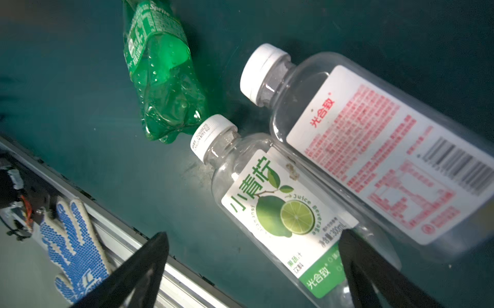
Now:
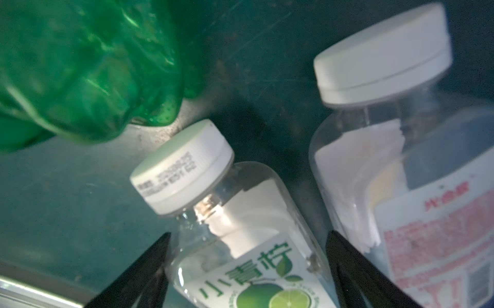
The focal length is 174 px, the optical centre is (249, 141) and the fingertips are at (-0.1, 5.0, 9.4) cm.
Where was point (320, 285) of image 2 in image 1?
[309, 191]
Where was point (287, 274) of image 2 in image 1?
[279, 185]
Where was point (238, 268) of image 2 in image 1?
[244, 181]
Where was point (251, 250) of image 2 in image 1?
[246, 167]
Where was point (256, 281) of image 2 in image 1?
[260, 193]
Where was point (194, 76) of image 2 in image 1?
[217, 103]
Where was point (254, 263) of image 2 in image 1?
[252, 176]
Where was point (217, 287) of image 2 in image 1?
[239, 202]
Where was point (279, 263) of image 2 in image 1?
[268, 175]
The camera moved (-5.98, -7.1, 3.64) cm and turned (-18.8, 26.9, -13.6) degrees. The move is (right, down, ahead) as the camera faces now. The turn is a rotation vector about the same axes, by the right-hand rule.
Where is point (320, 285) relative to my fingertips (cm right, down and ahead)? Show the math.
Same point in image 1: (309, 191)
Lens distortion: small
Without the rotation = (309, 191) rotated by (18.8, -26.9, 13.6) degrees = (219, 134)
Shift in y = 134 - 285 = -151 px
Pixels from centre = 134 - 141 = -7 px
Depth = (focal length * move down - pixels from centre * move ahead) / shift = (174 * (-7.1) - (-7) * 3.64) / (-151) = (-1235.4 - (-25.48)) / (-151) = -1209.92 / (-151) = 8.0 cm
Right of the camera: about 3.3 cm
Down from the camera: about 6.3 cm
Offset = (right, down, depth) - fingertips = (3.3, 6.3, 8.0) - (-0.1, 5.0, 9.4) = (3.4, 1.3, -1.4) cm
Between the fingers? maybe
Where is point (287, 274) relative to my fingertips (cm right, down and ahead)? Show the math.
Same point in image 1: (279, 185)
Lens distortion: small
Without the rotation = (279, 185) rotated by (18.8, -26.9, 13.6) degrees = (191, 123)
Shift in y = 123 - 274 = -151 px
Pixels from centre = 123 - 141 = -18 px
Depth = (focal length * move down - pixels from centre * move ahead) / shift = (174 * (-7.1) - (-18) * 3.64) / (-151) = (-1235.4 - (-65.52)) / (-151) = -1169.88 / (-151) = 7.7 cm
Right of the camera: about 1.7 cm
Down from the camera: about 5.6 cm
Offset = (right, down, depth) - fingertips = (1.7, 5.6, 7.7) - (-0.1, 5.0, 9.4) = (1.8, 0.6, -1.7) cm
Between the fingers? yes
